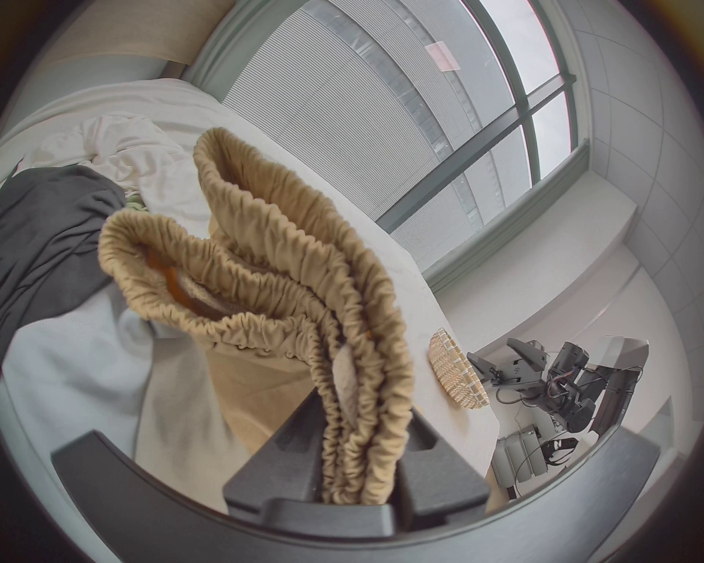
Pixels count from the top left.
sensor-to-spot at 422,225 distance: 5 feet.
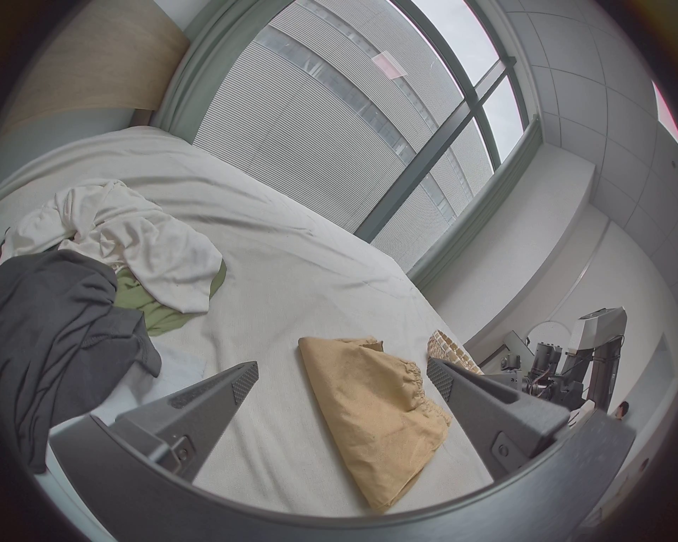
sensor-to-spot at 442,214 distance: 5 feet.
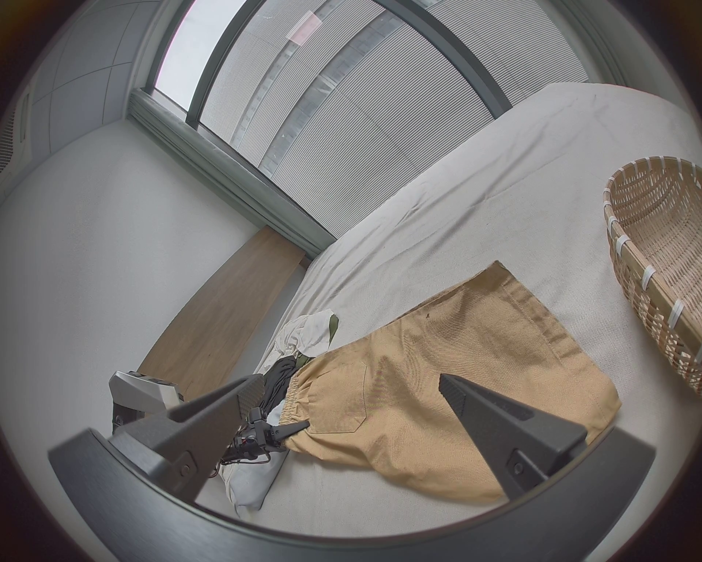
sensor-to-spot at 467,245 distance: 1 foot.
